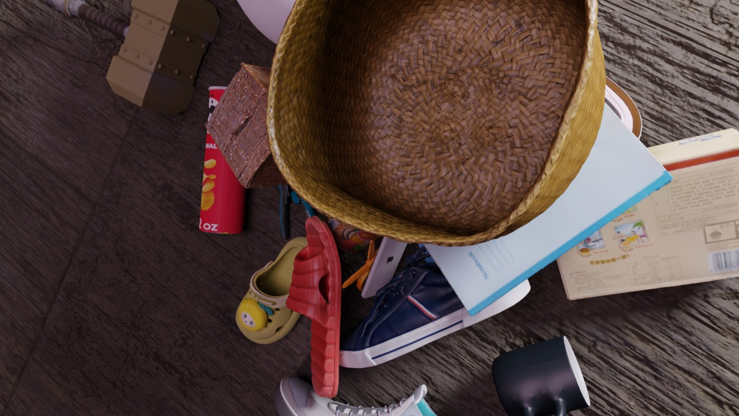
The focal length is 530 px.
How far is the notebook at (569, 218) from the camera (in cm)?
59.0
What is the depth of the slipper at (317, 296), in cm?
72.0
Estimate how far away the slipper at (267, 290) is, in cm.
79.4
